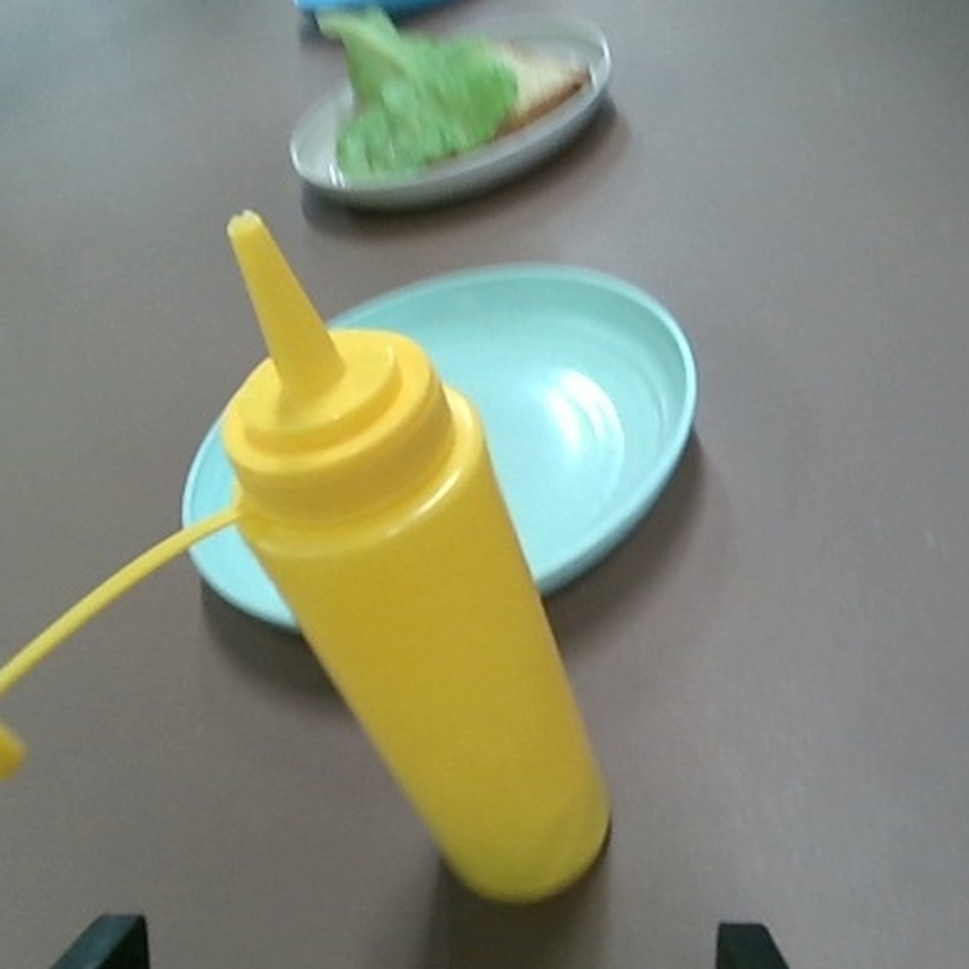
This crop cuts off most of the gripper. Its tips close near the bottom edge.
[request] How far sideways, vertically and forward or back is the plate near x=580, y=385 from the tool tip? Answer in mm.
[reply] right: 42mm; up: 115mm; forward: 232mm
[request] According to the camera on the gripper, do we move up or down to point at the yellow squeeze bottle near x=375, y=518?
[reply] up
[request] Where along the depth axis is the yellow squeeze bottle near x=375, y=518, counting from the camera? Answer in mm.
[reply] roughly 156mm
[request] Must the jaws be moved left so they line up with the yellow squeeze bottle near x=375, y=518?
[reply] yes
